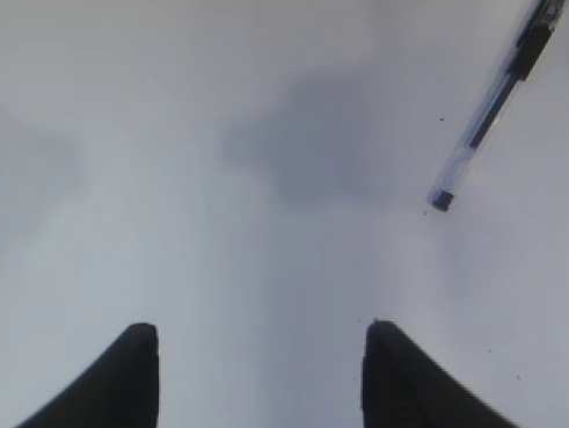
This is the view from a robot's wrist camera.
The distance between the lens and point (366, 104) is 30.3 centimeters.
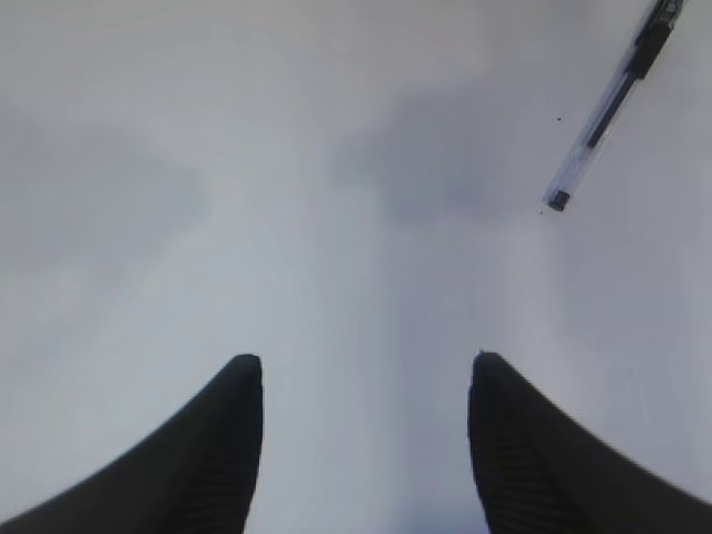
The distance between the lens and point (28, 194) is 26.1 centimeters.
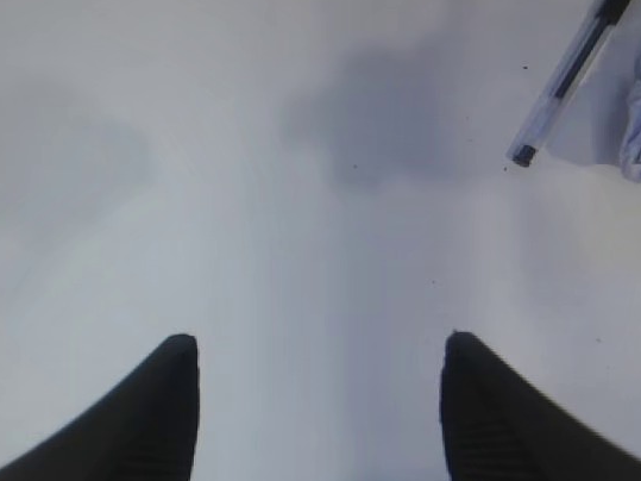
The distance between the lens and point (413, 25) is 28.1 centimeters.
